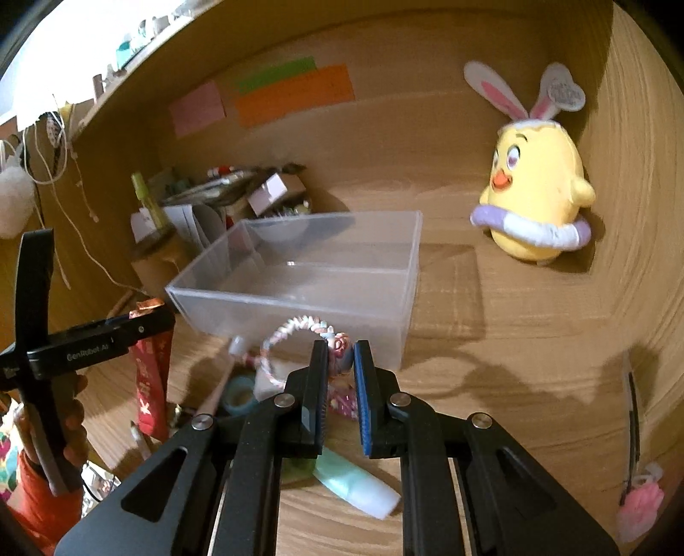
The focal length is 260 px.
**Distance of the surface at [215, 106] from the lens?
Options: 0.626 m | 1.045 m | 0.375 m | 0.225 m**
0.375 m

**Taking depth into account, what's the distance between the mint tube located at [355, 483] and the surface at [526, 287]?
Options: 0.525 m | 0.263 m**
0.263 m

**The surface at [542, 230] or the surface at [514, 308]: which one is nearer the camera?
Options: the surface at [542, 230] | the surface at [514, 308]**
the surface at [542, 230]

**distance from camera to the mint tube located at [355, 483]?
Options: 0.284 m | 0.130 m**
0.130 m

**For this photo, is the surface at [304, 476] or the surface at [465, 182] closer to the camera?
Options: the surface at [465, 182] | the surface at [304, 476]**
the surface at [304, 476]

